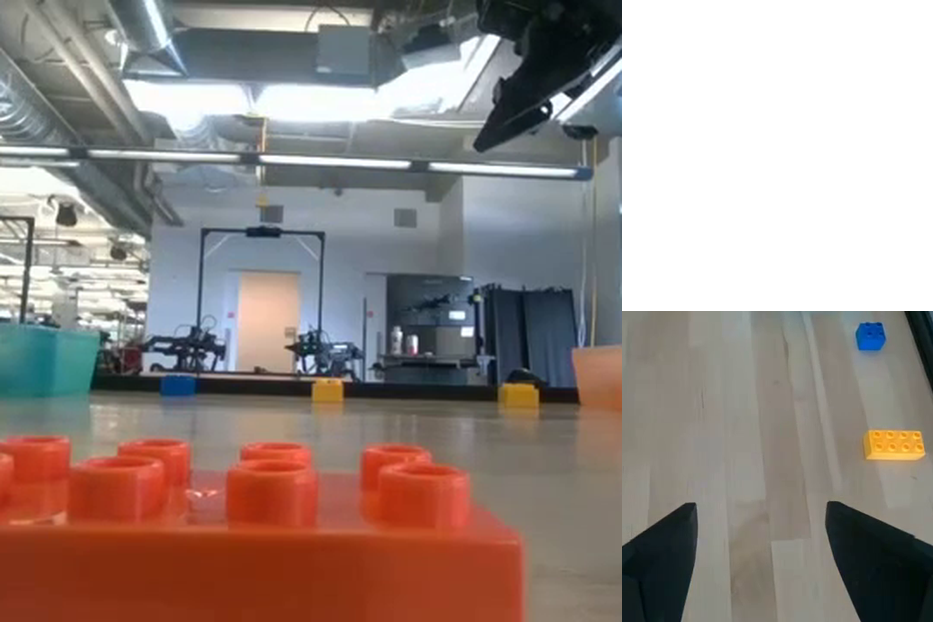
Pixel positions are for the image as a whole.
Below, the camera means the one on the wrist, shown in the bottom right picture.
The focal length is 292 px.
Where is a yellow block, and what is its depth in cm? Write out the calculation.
Location: (894, 445)
Endpoints: (864, 445), (923, 445)
Span in the image = 923 - 864 = 59 px
Physical span ~ 6.8 cm
Distance = focal length * physical span / span in the image = 292 * 6.8 / 59 = 33.7 cm
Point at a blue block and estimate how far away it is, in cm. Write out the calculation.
Location: (869, 335)
Endpoints: (856, 336), (885, 336)
Span in the image = 885 - 856 = 29 px
Physical span ~ 4.0 cm
Distance = focal length * physical span / span in the image = 292 * 4.0 / 29 = 40.3 cm
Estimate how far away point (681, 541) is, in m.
0.083
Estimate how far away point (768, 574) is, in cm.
32.1
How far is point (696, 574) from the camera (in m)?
0.322
